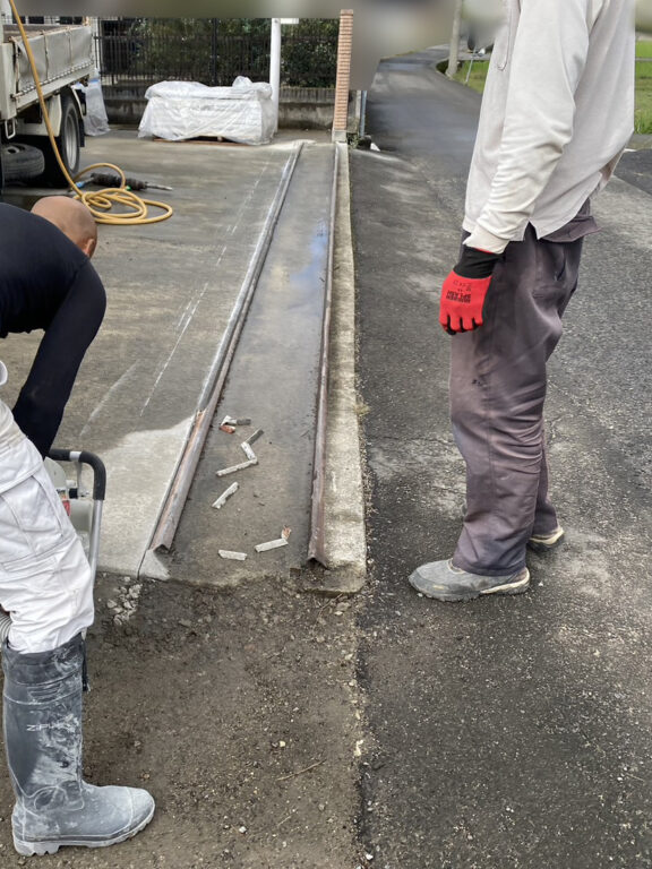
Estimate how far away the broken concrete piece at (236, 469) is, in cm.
378.1
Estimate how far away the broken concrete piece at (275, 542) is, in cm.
326.4
